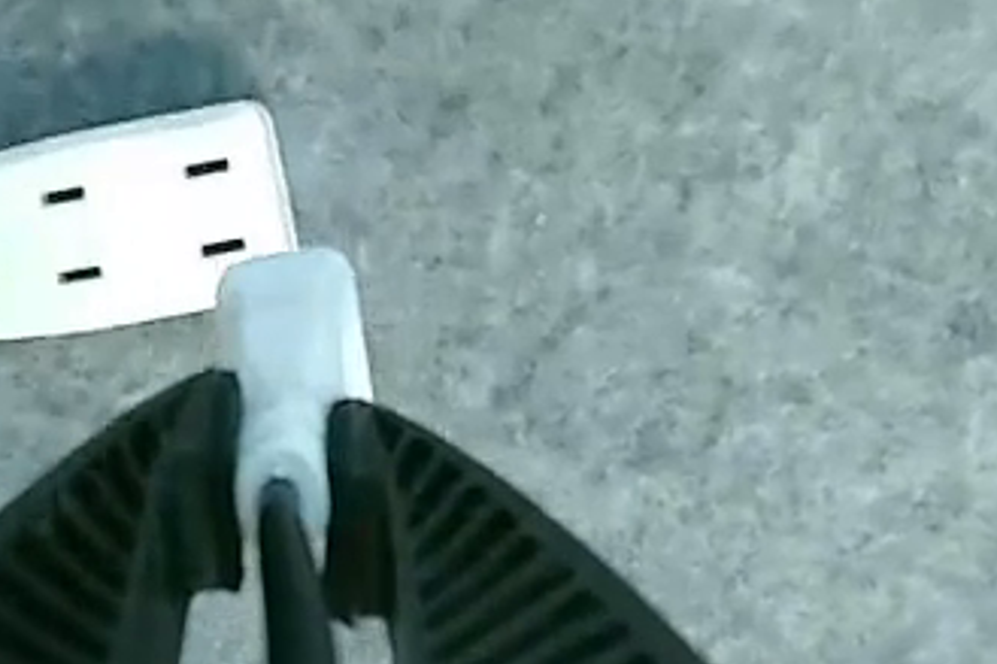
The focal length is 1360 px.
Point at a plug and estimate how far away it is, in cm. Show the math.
Location: (110, 225)
Edge pixels: (87, 132), (123, 326)
Size in the image = √((123 − 87)² + (326 − 132)²) = 197 px
Real size ≈ 3.0 cm
Distance from the camera = focal length × real size / size in the image = 1360 × 3.0 / 197 = 20.7 cm
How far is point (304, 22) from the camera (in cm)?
21.5
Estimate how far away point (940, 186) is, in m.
0.22
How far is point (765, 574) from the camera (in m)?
0.22
